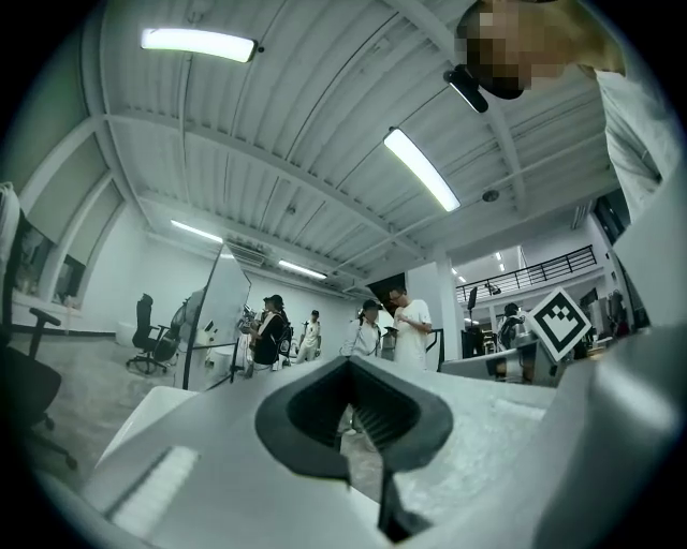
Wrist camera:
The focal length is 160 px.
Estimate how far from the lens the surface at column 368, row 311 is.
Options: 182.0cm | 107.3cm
182.0cm
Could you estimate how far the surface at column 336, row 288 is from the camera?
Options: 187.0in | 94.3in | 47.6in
187.0in
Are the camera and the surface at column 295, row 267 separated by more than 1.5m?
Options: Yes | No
Yes
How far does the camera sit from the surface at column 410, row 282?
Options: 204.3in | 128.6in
128.6in
